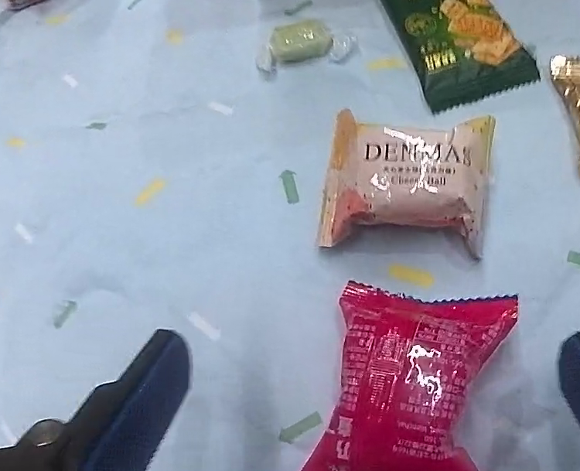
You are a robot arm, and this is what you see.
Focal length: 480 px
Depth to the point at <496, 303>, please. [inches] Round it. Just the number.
5
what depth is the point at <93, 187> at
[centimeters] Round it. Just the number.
21
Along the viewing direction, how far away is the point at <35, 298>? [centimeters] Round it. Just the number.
20
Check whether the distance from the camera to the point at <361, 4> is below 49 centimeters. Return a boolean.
true
